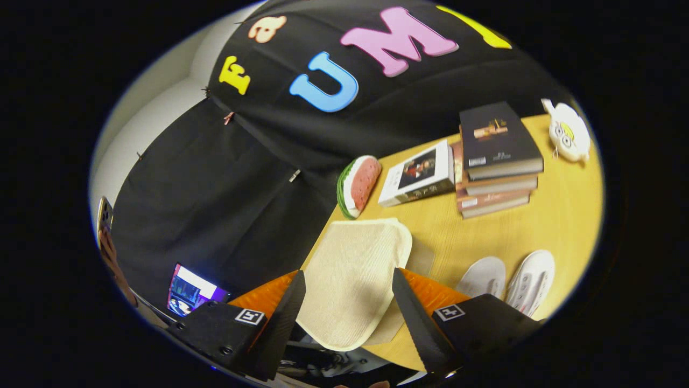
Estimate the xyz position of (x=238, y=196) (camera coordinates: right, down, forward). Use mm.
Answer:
(-713, -28, 974)

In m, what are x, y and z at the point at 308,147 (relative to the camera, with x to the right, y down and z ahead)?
(-0.250, -0.367, 1.008)

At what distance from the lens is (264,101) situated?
77.7cm

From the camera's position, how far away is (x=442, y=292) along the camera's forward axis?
0.090 m

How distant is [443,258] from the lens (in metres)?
0.316

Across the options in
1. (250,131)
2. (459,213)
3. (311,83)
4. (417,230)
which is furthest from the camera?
(250,131)

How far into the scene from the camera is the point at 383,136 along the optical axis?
74.7 cm

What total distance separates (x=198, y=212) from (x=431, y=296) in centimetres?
121.5

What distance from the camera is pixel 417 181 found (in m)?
0.448

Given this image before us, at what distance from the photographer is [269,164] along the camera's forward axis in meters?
1.120

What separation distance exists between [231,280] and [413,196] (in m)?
1.143

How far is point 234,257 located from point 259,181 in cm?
59.4

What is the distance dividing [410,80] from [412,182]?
0.444 m

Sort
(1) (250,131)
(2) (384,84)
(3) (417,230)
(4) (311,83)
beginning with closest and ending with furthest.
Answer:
(3) (417,230), (2) (384,84), (4) (311,83), (1) (250,131)

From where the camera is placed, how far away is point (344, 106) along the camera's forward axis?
2.223ft

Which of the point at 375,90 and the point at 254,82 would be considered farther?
the point at 254,82

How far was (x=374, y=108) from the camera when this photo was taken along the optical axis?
0.633 meters

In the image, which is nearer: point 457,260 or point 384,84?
point 457,260

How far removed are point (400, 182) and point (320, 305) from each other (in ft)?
1.424

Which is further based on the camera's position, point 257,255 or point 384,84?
point 257,255

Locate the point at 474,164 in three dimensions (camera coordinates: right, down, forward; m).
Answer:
(0.230, -0.077, 0.260)

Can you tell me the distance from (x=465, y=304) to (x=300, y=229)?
1171 mm

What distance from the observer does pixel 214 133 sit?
2.959 ft
